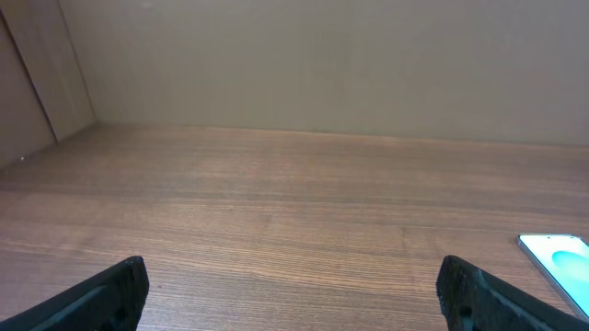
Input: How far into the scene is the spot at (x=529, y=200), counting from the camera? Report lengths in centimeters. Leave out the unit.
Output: 42.2
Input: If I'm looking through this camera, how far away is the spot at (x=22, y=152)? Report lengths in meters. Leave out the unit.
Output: 0.538
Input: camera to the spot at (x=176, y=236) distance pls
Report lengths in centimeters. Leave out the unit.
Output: 35.8
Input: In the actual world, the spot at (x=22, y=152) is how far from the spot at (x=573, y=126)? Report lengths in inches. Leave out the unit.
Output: 40.5
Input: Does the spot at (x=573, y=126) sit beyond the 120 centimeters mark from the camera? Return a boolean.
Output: false
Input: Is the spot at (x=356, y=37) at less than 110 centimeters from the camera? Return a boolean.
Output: true
